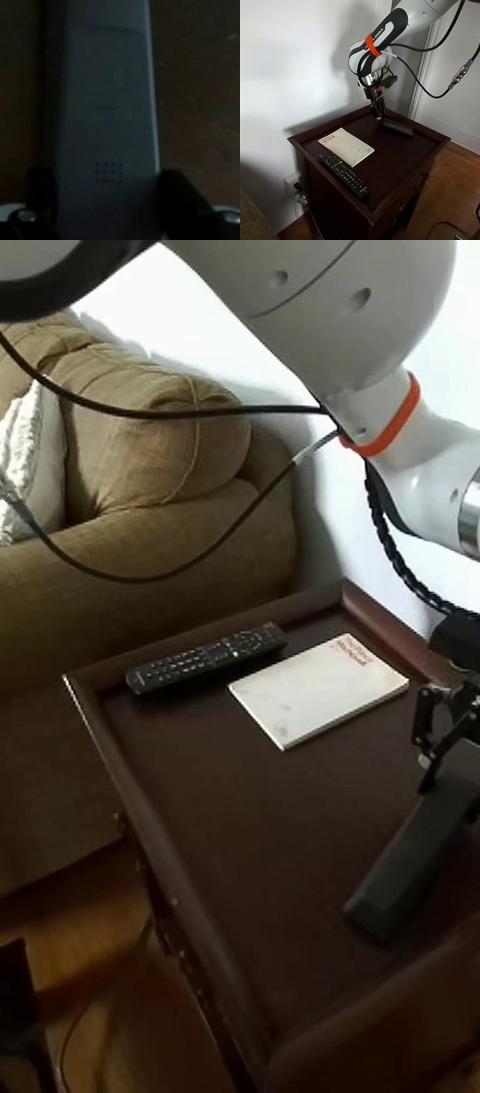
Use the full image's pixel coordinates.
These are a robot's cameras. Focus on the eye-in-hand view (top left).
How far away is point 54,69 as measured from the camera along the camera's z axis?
0.175 meters

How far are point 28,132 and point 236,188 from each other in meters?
0.102

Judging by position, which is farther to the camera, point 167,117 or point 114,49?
point 167,117

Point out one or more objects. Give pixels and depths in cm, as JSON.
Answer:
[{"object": "remote", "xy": [108, 85], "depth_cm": 17.2}]

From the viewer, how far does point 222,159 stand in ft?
0.720

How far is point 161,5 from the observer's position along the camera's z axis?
8.85 inches

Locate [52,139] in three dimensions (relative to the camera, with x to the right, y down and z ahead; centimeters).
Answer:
(-2.6, 0.8, 16.4)

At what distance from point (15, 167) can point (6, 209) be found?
60mm

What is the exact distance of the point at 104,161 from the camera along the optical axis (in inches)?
6.34

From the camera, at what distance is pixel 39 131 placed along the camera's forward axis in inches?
7.71

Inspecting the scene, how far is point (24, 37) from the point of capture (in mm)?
201

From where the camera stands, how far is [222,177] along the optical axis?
218 mm

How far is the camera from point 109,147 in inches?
6.42

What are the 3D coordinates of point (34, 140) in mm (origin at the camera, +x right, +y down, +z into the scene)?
(-40, 10, 194)

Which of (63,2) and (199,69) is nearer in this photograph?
(63,2)

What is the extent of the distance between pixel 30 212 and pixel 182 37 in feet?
0.442

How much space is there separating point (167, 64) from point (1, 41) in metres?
0.081

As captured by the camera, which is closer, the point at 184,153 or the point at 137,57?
the point at 137,57
